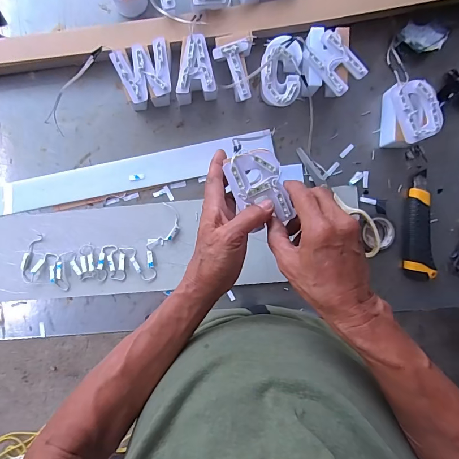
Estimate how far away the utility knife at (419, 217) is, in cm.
48.7
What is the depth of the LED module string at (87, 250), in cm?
52.0
